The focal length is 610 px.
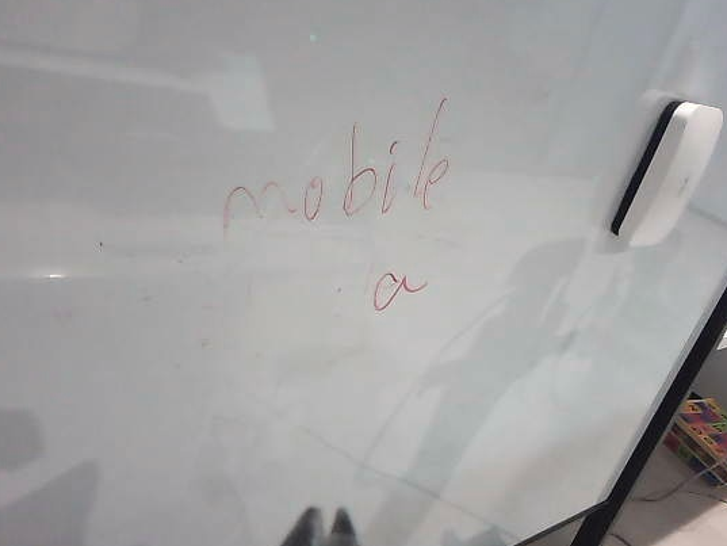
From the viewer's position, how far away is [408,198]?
16.02 inches

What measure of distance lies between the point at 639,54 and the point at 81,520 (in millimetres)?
506

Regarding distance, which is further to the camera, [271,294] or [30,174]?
[271,294]

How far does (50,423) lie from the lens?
1.111ft

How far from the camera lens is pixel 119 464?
0.378 meters

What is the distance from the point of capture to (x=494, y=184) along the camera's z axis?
1.466ft

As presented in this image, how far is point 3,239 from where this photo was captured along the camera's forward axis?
0.282 meters

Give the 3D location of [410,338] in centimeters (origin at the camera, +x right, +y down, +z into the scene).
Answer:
(3.7, 5.1, 47.7)

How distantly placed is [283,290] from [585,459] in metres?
0.574

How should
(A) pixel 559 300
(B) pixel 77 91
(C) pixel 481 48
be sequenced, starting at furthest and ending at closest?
(A) pixel 559 300
(C) pixel 481 48
(B) pixel 77 91

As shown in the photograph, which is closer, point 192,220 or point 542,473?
point 192,220

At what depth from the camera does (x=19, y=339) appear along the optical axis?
1.009 ft

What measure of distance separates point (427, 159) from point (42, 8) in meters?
0.227

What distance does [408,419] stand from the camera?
0.529m

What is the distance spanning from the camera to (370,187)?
38.5 centimetres

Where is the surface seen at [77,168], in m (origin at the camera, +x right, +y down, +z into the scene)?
(-0.129, -0.047, 0.286)

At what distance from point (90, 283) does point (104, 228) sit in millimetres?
31

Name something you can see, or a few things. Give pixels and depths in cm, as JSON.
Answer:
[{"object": "writing", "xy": [337, 194], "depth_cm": 37.4}]
